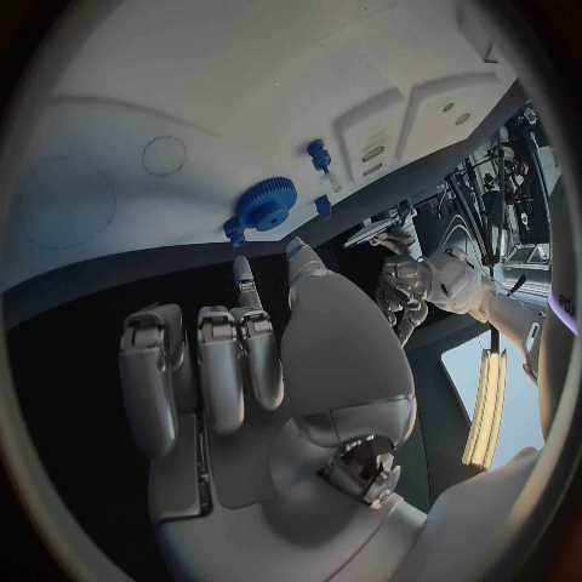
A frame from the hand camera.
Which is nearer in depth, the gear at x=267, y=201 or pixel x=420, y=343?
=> the gear at x=267, y=201
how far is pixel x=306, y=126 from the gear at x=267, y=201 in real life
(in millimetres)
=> 59 millimeters
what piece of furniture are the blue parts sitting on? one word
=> Table
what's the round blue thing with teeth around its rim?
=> It's a gear.
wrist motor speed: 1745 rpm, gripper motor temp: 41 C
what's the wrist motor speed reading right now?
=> The wrist motor speed is 1745 rpm.
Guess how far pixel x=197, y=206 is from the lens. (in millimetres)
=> 107 millimeters
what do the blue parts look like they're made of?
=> They look like they're made of plastic.
